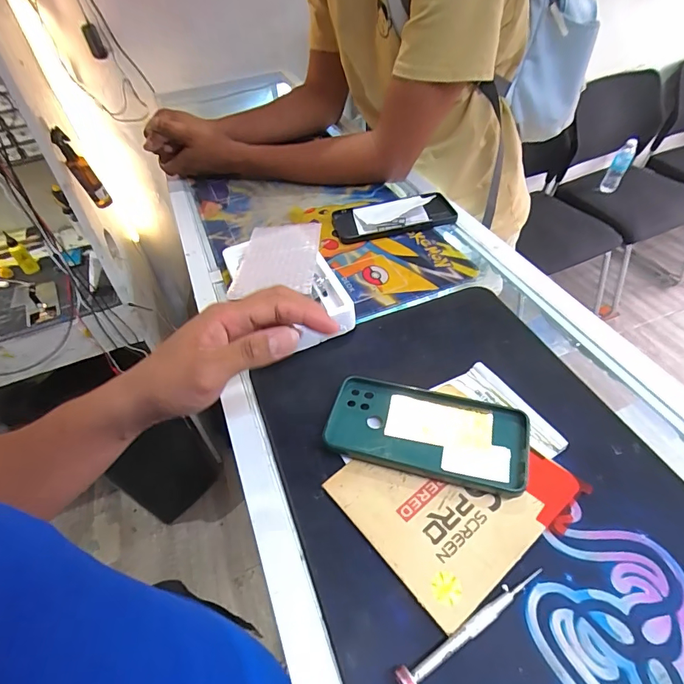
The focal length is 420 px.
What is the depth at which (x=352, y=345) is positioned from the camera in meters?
0.465

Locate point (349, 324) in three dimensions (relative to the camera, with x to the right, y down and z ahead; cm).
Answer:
(0.8, -1.9, 46.8)

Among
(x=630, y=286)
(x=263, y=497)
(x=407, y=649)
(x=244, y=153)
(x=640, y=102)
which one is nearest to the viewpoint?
(x=407, y=649)

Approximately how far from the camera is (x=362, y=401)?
1.320 feet

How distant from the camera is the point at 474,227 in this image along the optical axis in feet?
1.953

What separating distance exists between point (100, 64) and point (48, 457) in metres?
1.083

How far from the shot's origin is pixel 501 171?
78.9 cm

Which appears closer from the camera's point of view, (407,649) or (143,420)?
(407,649)

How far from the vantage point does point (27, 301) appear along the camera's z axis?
38.40 inches

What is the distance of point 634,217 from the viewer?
157.5 cm

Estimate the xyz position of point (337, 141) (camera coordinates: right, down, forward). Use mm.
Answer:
(-7, -323, 683)

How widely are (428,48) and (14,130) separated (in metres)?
0.874

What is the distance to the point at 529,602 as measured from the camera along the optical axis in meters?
0.286

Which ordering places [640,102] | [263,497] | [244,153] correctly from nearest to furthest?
[263,497]
[244,153]
[640,102]

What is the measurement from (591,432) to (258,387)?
31.2 centimetres

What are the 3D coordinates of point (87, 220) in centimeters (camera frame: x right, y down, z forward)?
(-52.7, -25.2, 88.0)

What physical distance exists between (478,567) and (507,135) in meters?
0.727

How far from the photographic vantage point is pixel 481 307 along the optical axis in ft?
1.592

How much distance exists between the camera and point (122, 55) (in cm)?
101.2

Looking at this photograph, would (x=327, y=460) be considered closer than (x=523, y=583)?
No

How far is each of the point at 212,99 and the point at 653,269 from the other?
6.320 ft

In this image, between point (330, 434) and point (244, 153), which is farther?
point (244, 153)

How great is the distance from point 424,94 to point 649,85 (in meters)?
1.628
